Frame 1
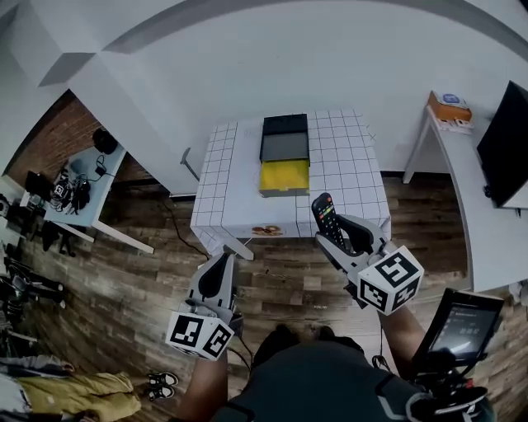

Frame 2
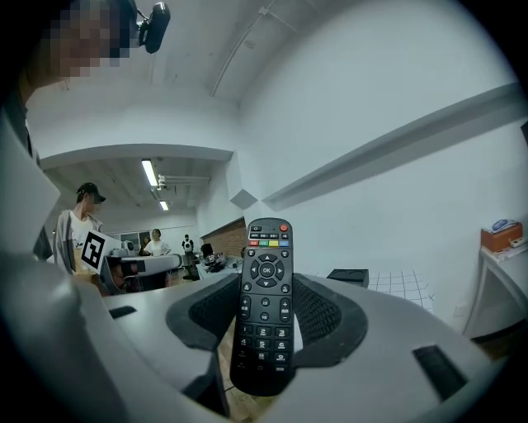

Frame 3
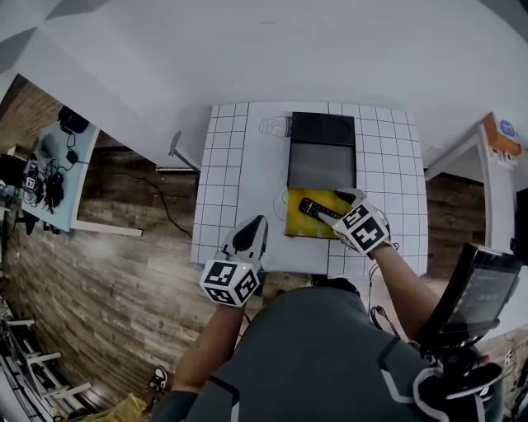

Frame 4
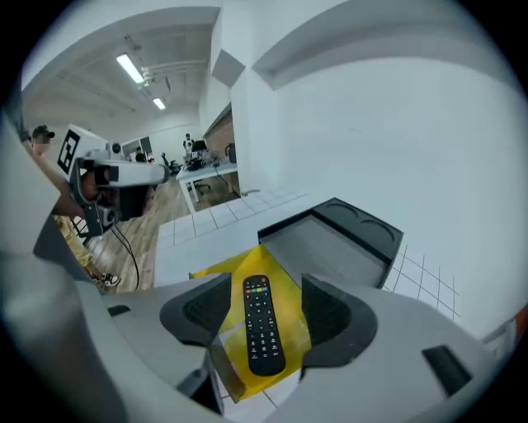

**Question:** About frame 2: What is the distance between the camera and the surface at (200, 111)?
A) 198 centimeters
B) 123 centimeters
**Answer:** B)

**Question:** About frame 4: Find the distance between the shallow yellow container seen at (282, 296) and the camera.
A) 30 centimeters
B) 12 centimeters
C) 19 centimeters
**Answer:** C)

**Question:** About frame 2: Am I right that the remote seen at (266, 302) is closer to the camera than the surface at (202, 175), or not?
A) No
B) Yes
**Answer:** B)

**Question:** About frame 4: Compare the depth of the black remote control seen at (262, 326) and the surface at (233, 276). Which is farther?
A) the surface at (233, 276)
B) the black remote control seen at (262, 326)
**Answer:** A)

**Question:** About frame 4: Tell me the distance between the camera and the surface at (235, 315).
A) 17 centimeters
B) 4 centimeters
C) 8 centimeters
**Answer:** A)

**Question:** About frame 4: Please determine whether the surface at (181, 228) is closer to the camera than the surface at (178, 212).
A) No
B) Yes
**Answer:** B)

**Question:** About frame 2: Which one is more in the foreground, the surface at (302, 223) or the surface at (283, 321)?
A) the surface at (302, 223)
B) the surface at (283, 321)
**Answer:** B)

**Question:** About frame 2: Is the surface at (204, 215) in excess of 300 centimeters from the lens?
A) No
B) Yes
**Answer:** B)

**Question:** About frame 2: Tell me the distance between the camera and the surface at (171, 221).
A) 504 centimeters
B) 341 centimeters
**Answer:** A)

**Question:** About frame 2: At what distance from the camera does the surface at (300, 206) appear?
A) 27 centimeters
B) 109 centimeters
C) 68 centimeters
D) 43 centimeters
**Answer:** B)

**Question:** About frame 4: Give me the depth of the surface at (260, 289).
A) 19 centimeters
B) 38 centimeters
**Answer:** A)

